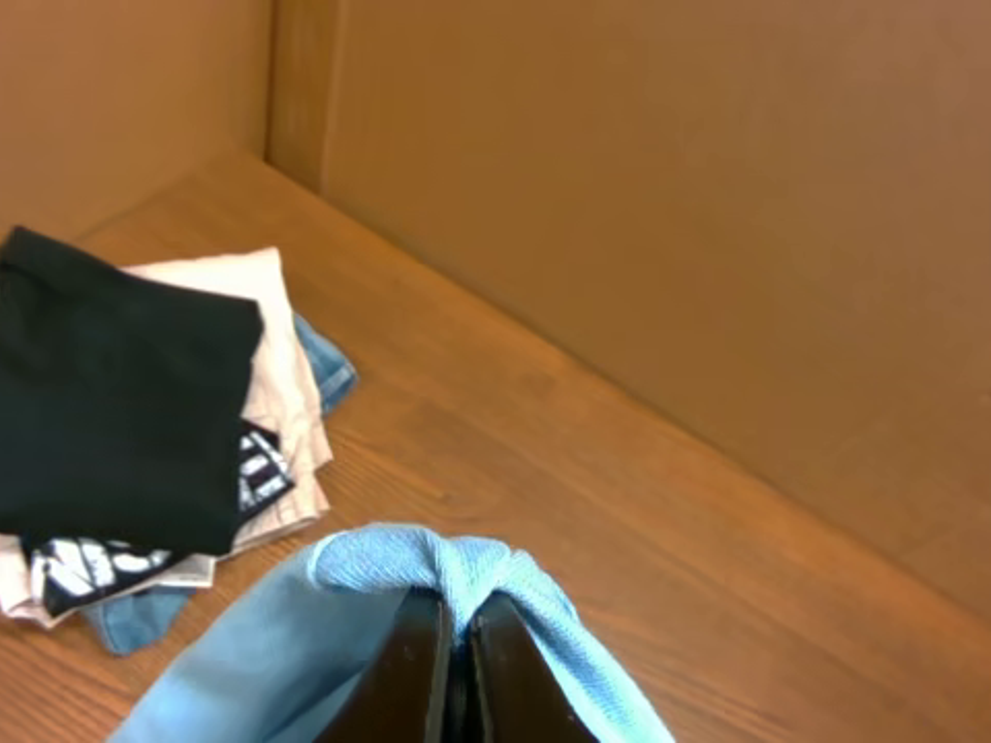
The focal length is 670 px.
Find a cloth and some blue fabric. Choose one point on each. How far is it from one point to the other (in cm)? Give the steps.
Cloth: at (91, 440), depth ~ 43.3 cm
Blue fabric: at (133, 620), depth ~ 48.0 cm
Offset across the image ~ 13.5 cm
Depth offset = 48.0 - 43.3 = 4.7 cm
Total distance = sqrt(offset across the image**2 + depth offset**2) = sqrt(13.5**2 + 4.7**2) = 14.3 cm
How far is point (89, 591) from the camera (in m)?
0.431
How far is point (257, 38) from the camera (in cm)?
75.0
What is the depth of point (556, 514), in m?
0.668
